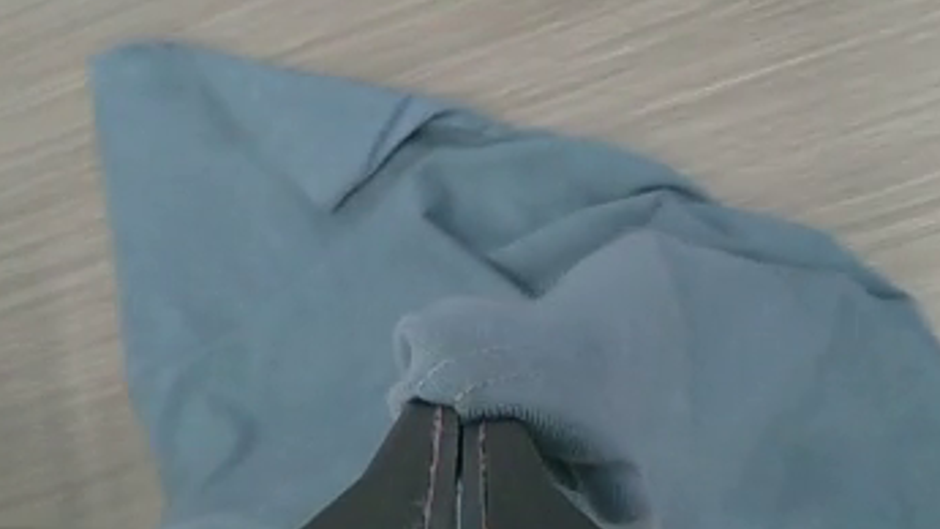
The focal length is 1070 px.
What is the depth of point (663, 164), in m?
0.50
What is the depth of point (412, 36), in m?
0.55
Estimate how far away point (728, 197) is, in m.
0.49
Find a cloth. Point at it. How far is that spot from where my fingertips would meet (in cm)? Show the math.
Where the fingertips would meet: pixel (460, 422), depth: about 14.9 cm
Cloth: pixel (341, 252), depth: about 52.9 cm
Ahead = object depth - fingertip depth = 52.9 - 14.9 = 38.0 cm
Right of the fingertips: about -6.6 cm
Down from the fingertips: about -3.8 cm
Distance = sqrt(ahead^2 + right^2 + down^2) = sqrt(38.0^2 + (-6.6)^2 + (-3.8)^2) = 38.8 cm
